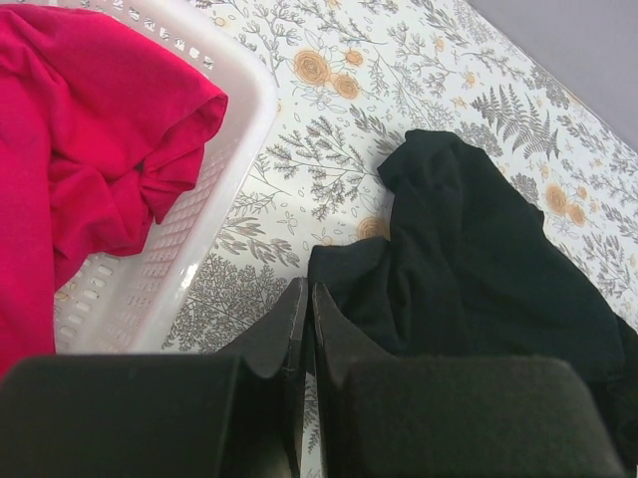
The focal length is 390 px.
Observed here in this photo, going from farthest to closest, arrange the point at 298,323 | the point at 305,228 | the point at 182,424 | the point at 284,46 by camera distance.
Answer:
the point at 284,46, the point at 305,228, the point at 298,323, the point at 182,424

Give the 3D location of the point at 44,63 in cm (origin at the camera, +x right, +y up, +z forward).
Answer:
(-16.3, 11.0, 23.6)

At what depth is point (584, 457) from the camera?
0.028 meters

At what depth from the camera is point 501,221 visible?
42.2 centimetres

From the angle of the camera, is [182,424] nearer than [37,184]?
Yes

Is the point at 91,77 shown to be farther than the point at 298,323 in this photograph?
Yes

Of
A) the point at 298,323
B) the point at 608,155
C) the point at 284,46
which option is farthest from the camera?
the point at 608,155

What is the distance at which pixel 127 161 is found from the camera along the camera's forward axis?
0.270 m

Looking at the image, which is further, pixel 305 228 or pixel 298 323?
pixel 305 228

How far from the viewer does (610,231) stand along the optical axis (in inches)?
21.09

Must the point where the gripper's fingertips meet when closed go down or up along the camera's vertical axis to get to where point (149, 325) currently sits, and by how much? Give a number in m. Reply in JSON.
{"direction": "down", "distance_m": 0.024}

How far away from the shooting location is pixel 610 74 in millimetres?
551

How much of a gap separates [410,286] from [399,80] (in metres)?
0.235

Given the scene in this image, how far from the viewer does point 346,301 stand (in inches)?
13.49

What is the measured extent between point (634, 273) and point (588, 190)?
133 millimetres

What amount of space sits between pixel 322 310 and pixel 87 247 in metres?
0.212

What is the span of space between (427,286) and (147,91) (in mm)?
280

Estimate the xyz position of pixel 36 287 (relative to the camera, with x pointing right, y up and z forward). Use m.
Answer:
(-0.163, -0.027, 0.229)

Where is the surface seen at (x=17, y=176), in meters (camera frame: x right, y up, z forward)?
(-0.172, 0.039, 0.227)

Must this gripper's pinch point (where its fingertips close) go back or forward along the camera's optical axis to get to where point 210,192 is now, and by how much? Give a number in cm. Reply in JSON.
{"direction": "forward", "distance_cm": 8.4}

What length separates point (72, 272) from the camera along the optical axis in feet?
0.836

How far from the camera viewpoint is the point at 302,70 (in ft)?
1.276

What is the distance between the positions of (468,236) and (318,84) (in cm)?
22.3

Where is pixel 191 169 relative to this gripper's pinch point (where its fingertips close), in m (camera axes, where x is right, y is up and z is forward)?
(-0.081, 0.068, 0.121)

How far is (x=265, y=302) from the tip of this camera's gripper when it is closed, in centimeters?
18.5

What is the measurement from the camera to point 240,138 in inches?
9.51

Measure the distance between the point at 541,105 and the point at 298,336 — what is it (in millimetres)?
583
